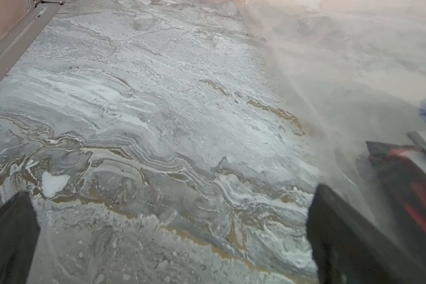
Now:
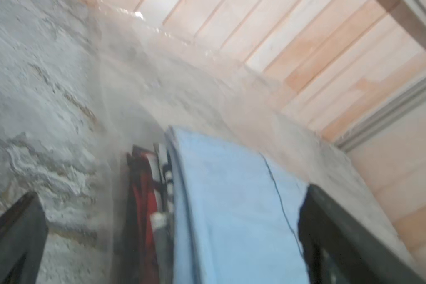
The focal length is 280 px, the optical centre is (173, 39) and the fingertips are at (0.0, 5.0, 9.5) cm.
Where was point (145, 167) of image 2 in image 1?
[415, 173]
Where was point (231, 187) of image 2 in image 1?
out of view
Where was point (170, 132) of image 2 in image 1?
out of view
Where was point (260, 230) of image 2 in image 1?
out of view
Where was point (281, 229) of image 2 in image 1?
out of view
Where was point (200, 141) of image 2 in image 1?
out of view
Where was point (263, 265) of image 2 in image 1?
out of view
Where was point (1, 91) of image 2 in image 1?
[185, 118]
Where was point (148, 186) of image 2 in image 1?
out of view
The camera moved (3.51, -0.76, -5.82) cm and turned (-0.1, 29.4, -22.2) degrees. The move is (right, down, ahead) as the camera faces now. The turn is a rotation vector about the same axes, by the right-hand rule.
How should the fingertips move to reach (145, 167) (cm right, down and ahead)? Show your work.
In image 1: (415, 173)
Lens distortion: small
Without the rotation = (415, 173) rotated by (0.1, -29.4, 22.2) degrees = (182, 187)
Disparity in x = 182 - 145 = 37 px
Pixels from centre = 182 - 173 = 9 px
Depth = (focal length * move right - pixels from centre * move ahead) / disparity = (280 * 3.51 - 9 * (-5.82)) / 37 = (982.8 - (-52.38)) / 37 = 1035.18 / 37 = 28.0 cm
Right of the camera ≈ -2.7 cm
Down from the camera ≈ 12.0 cm
From the fingertips = (right, down, depth) - fingertips = (-2.7, 12.0, 28.0) - (0.0, 5.0, 9.5) = (-2.7, 7.0, 18.5) cm
Is that point where the fingertips would close? no
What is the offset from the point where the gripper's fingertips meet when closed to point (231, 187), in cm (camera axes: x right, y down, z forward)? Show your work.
In image 1: out of view, so can't triangulate
Depth by eye ≈ 26.4 cm
Right of the camera ≈ 5.5 cm
Down from the camera ≈ 13.1 cm
From the fingertips = (right, down, depth) - fingertips = (5.5, 13.1, 26.4) - (0.0, 5.0, 9.5) = (5.5, 8.1, 16.9) cm
Is that point where the fingertips would close? no
